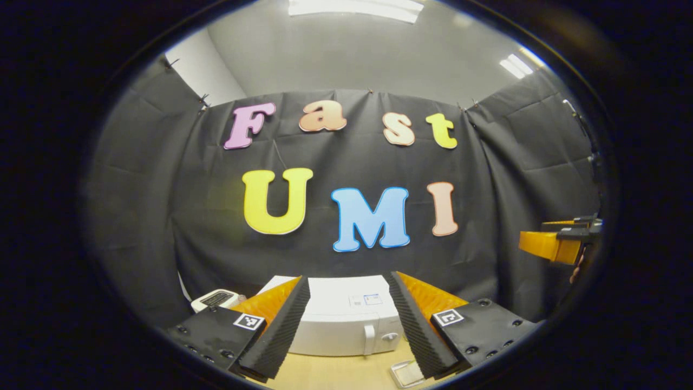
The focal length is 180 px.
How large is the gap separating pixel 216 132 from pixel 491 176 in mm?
1791

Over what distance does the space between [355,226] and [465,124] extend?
1153mm

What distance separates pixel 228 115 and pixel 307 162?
69.4 centimetres

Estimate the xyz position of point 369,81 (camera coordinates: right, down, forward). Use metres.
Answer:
(0.318, -1.783, 1.816)

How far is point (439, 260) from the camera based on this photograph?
752 millimetres

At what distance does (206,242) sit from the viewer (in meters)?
0.626

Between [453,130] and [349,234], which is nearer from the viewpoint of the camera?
[349,234]

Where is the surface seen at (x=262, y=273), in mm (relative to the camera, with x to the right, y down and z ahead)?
(-381, 391, 653)

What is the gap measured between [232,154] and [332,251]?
768 millimetres

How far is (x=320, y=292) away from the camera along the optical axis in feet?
1.584

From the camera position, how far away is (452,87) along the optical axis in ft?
5.219

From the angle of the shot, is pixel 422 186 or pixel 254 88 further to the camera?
pixel 254 88

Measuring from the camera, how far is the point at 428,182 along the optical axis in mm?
841

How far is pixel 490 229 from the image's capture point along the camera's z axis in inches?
30.34

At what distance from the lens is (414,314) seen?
0.236 feet

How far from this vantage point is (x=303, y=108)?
0.857 meters

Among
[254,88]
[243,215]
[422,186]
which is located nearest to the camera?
[243,215]

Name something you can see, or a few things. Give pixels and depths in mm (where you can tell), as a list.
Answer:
- shut microwave (346, 319): 326 mm
- thin handle (369, 339)
